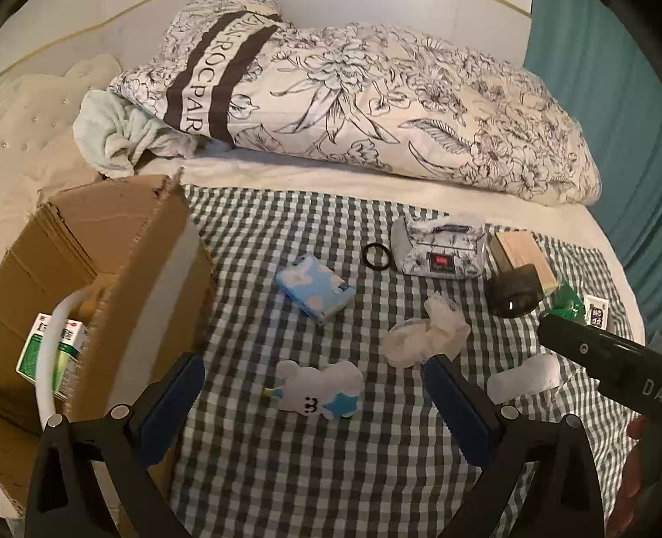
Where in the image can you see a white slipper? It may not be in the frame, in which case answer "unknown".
unknown

Where in the image do you see a checked cloth, and how far from the camera (in cm)? It may not be in the frame, in which case answer "unknown".
(324, 482), 17.3 centimetres

quick q: pixel (406, 412) farther from cam than pixel (471, 199)? Return a boolean.
false

How far back from the lens is the box at (106, 259) in cm? Just the number. It may not be in the frame, in which case answer "unknown".
26.0

